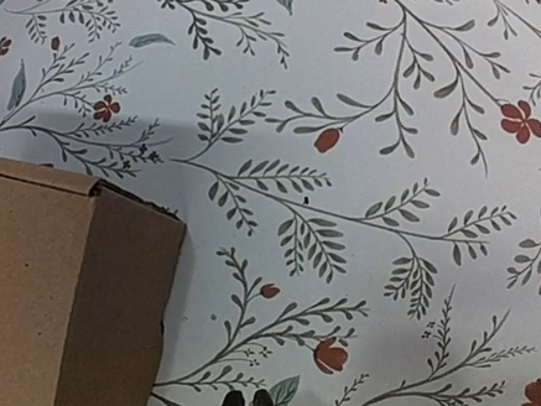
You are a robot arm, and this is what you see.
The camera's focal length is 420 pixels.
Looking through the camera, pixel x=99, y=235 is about 10.8 cm away.
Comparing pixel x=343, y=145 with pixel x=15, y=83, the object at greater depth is pixel x=15, y=83.
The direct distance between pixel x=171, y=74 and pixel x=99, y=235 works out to 9.7 cm.
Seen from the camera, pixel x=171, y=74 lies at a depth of 17.9 cm.
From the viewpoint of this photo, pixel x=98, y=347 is 11.3 cm away.
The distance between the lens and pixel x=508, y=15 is 15.6 cm.
